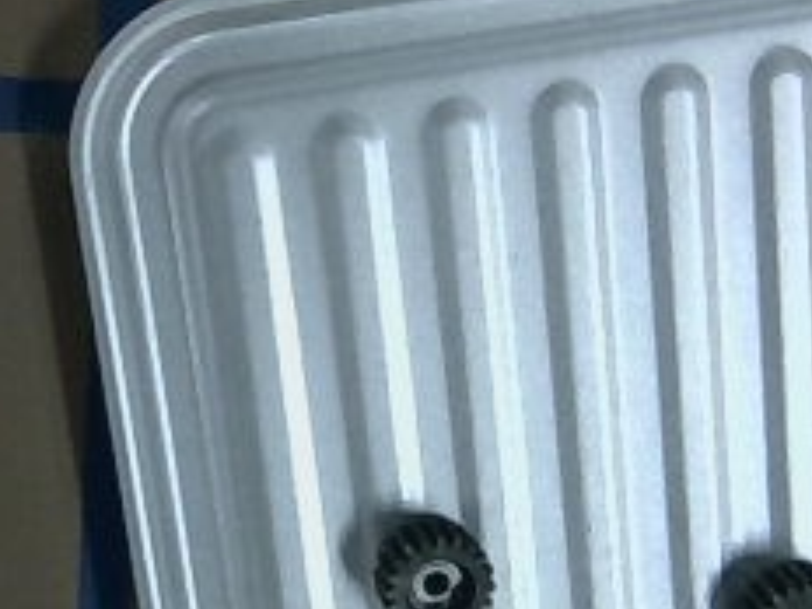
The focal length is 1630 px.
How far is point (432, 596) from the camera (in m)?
0.30
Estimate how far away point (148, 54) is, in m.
0.28
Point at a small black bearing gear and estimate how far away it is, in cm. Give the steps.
Location: (435, 575)
Edge pixels: (376, 577), (491, 577)
Size in pixels = 491 - 376 = 115 px
True size ≈ 2.1 cm
Distance = focal length · true size / size in pixels = 1630 · 2.1 / 115 = 29.8 cm
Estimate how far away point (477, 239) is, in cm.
29.7
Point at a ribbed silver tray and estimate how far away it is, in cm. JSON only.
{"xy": [670, 250], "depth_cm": 30.0}
